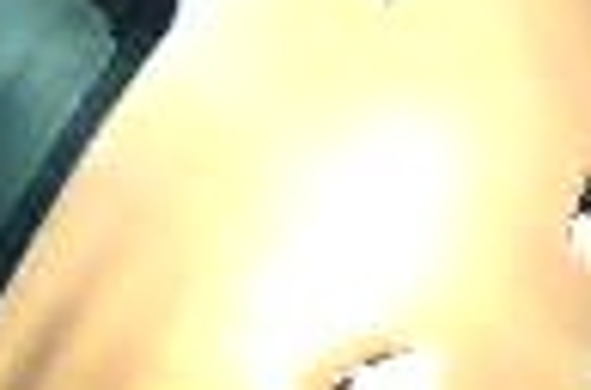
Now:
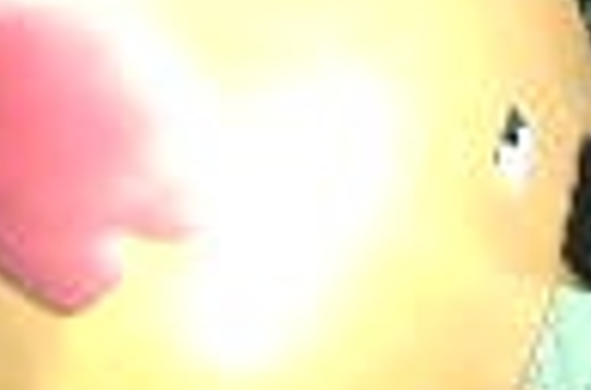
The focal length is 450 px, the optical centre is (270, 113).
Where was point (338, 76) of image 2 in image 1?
[432, 151]
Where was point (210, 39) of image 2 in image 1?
[319, 117]
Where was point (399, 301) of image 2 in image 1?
[470, 369]
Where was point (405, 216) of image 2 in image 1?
[483, 287]
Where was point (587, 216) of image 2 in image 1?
out of view
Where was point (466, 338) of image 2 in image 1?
out of view
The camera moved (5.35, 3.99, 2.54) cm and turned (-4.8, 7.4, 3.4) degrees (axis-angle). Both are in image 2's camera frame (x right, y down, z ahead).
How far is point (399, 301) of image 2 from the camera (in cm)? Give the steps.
Same point in image 1: (470, 369)
Lens distortion: too large to triangulate
Depth by eye ≈ 67.3 cm
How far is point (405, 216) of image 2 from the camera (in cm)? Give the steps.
Same point in image 1: (483, 287)
Lens distortion: too large to triangulate
Depth by eye ≈ 67.8 cm
